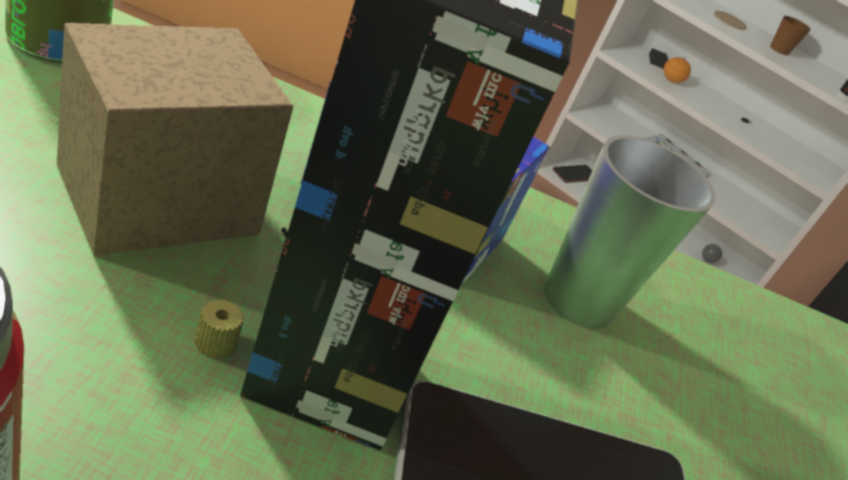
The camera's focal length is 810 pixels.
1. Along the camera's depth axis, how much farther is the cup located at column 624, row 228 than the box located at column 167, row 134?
around 6.2 cm
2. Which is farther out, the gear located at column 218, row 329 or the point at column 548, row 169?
the point at column 548, row 169
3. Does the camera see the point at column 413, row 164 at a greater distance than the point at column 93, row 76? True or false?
false
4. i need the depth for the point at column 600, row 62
around 229.8 cm
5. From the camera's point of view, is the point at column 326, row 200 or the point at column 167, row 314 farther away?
the point at column 167, row 314
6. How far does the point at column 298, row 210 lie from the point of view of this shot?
around 31.7 cm
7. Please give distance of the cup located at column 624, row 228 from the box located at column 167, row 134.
around 25.0 cm
